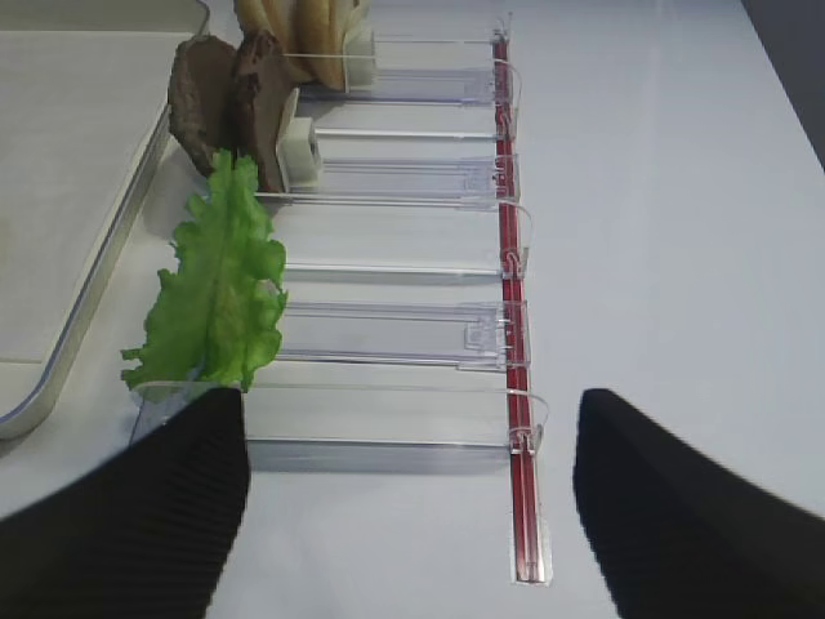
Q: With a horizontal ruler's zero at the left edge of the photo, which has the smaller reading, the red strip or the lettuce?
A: the lettuce
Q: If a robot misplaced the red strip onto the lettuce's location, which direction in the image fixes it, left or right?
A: right
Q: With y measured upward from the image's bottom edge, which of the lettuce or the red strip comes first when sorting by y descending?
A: the lettuce
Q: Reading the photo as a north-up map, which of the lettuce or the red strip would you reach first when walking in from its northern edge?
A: the lettuce
